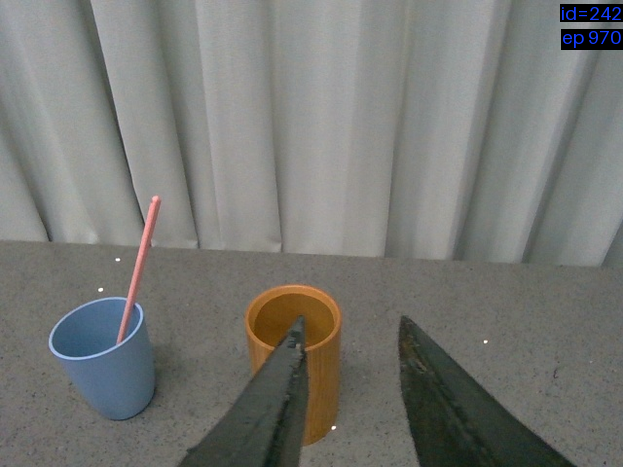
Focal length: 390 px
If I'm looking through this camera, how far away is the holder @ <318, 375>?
I'd estimate 31.6 centimeters.
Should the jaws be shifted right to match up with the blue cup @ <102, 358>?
No
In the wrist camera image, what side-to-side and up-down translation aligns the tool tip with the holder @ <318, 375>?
Adjust 0.4 centimeters left and 18.6 centimeters down.
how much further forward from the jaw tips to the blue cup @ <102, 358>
That'd be 15.9 centimeters.
